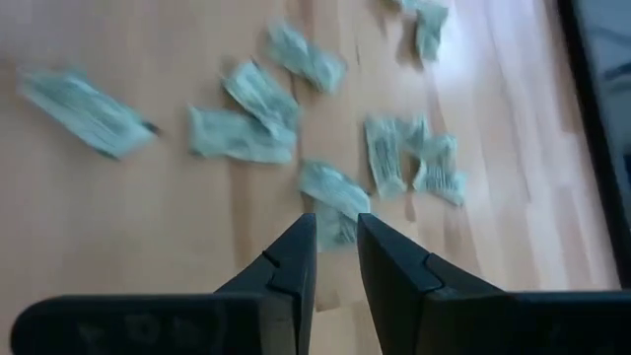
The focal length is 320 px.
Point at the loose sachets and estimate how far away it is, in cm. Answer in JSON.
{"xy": [260, 95], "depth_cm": 19.1}
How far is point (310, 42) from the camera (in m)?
0.22
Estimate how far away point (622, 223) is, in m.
0.34
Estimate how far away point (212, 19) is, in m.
0.19
